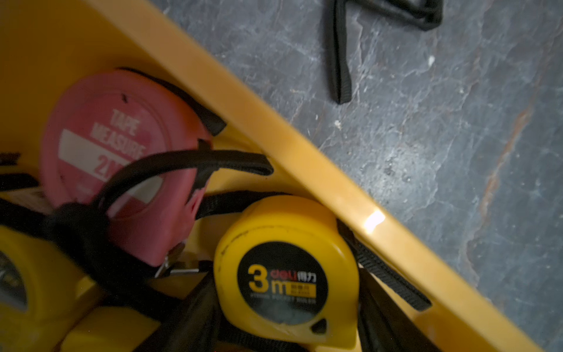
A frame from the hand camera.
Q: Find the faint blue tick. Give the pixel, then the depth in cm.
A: not found
Q: Point column 433, row 158 is how far from the camera in cm? Just the number.
A: 10.0
